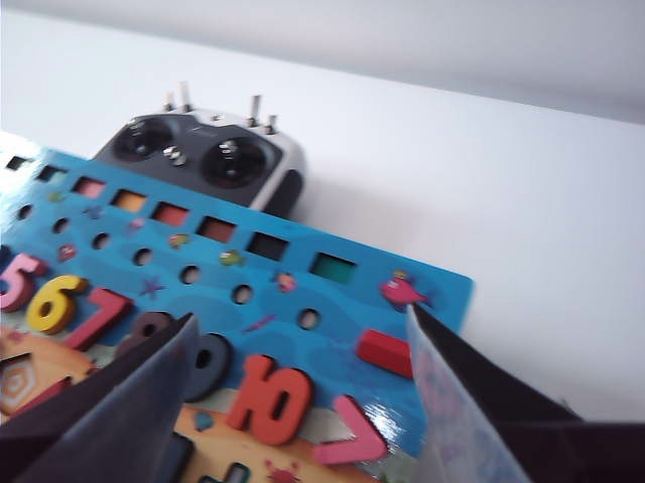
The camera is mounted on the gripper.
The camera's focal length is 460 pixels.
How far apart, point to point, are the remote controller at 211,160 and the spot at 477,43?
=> 30.0 cm
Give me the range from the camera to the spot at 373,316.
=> 24.2 cm
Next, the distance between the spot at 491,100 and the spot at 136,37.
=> 49.6 cm
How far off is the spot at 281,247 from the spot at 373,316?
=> 6.9 cm
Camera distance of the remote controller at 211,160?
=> 33.0 cm
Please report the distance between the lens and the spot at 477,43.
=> 45.9 cm
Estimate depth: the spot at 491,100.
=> 46.3 cm
